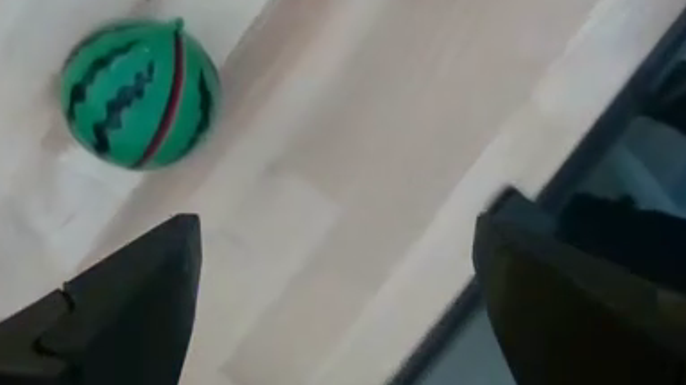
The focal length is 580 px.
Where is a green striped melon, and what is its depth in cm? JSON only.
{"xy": [140, 74], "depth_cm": 21.3}
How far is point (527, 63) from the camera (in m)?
0.304
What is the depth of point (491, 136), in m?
0.311
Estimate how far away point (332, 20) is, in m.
0.277
